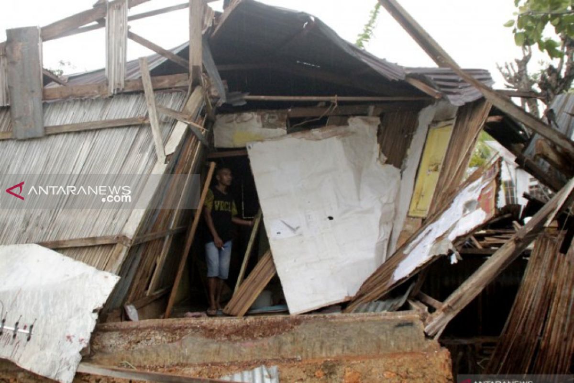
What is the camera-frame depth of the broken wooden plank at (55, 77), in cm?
554.3
